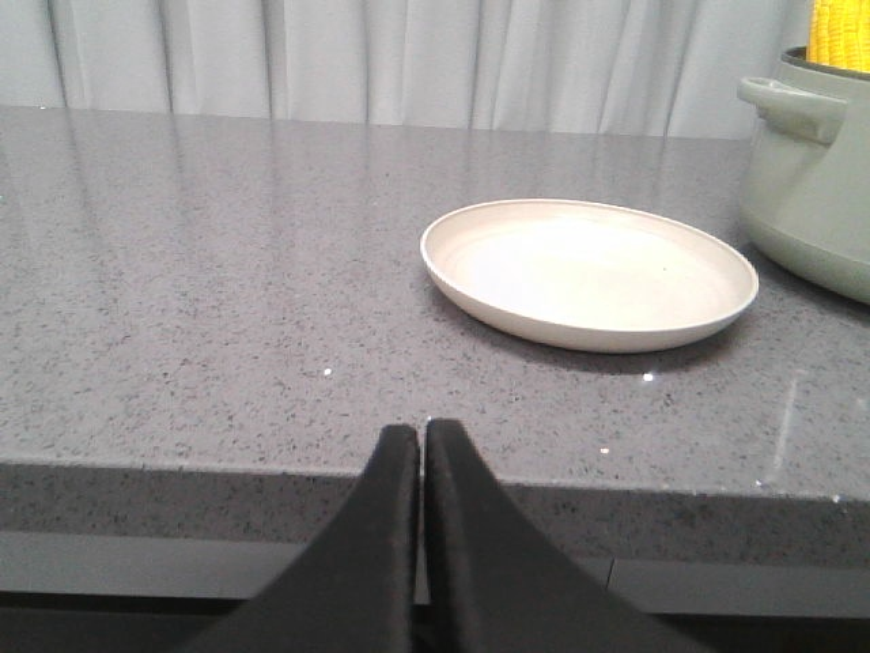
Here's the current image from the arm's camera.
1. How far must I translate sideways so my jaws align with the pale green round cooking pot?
Around 235 millimetres right.
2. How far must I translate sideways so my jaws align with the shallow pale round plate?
Around 99 millimetres right.
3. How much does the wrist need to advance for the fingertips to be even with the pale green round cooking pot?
Looks like 295 millimetres.
